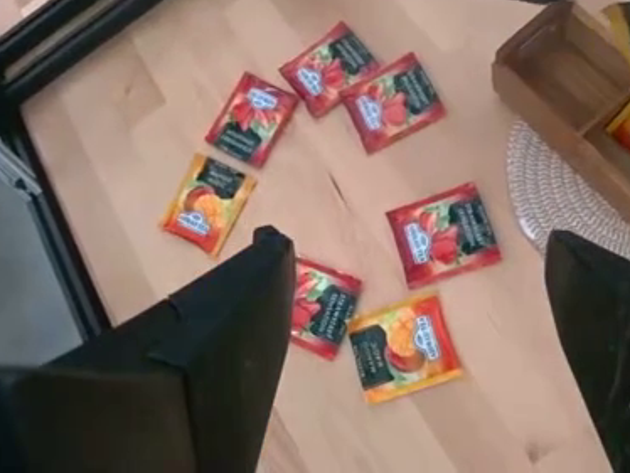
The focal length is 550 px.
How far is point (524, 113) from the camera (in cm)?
42.5
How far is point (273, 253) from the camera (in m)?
0.090
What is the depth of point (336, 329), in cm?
42.9
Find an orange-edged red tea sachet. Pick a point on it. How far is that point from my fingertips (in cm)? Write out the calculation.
Where the fingertips would meet: pixel (428, 260), depth ≈ 10.9 cm
Orange-edged red tea sachet: pixel (400, 337), depth ≈ 41.7 cm
Ahead = object depth - fingertip depth = 41.7 - 10.9 = 30.8 cm
Right of the fingertips ≈ 0.8 cm
Down from the fingertips ≈ 11.1 cm
Total distance = √(ahead² + right² + down²) = √(30.8² + 0.8² + 11.1²) = 32.7 cm
